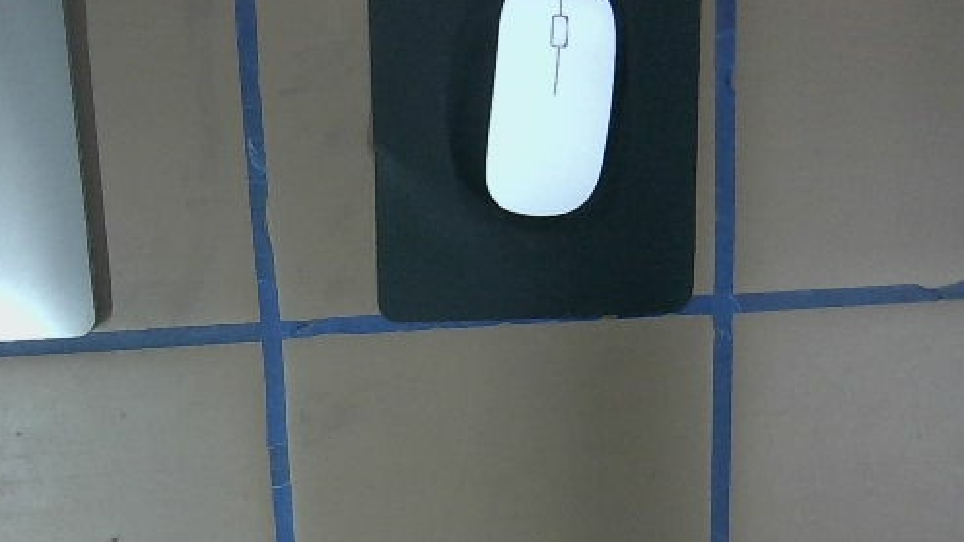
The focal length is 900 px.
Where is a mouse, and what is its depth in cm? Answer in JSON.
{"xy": [549, 123], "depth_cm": 43.5}
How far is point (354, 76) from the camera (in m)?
0.452
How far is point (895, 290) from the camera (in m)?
0.473
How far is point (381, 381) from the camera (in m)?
0.479
